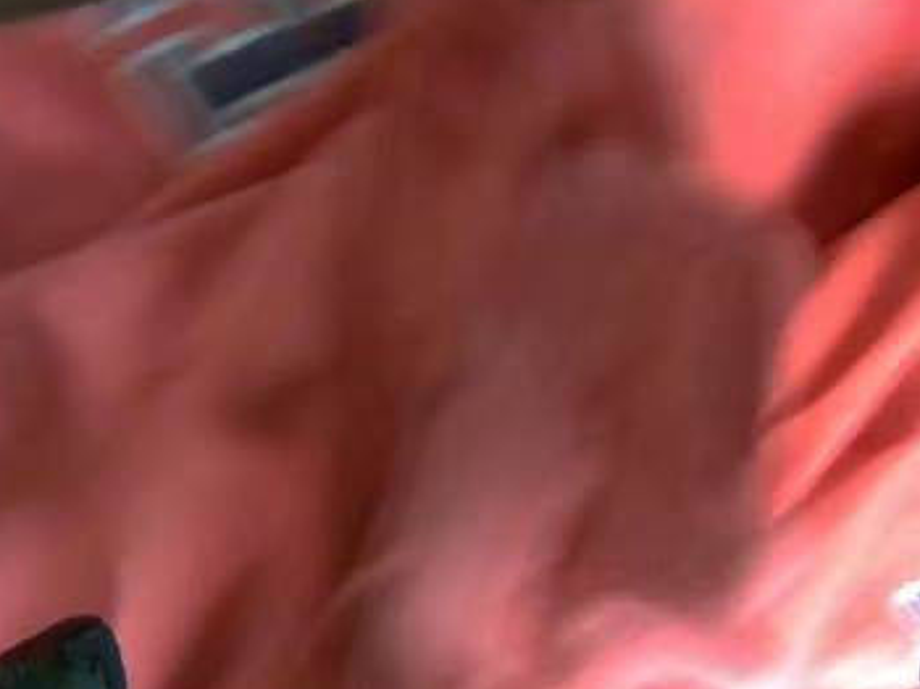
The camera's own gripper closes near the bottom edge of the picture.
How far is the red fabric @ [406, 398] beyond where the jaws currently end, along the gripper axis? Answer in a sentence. The axial distance from the jaws to the red fabric @ [406, 398] is 6.4 centimeters.
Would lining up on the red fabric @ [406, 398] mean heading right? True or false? false
